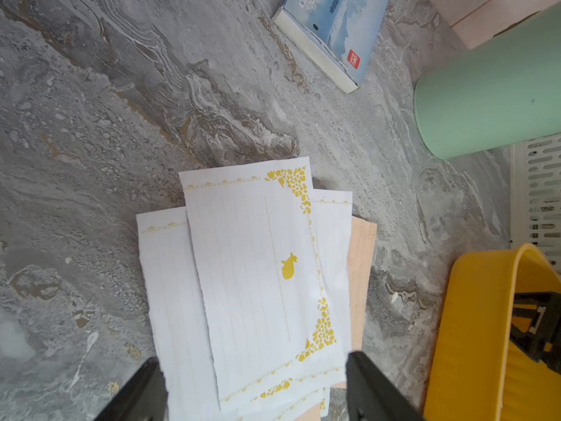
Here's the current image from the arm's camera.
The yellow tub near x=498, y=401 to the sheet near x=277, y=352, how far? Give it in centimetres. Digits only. 19.1
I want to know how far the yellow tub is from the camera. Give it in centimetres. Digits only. 22.1
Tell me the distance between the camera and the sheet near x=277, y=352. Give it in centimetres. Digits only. 19.6
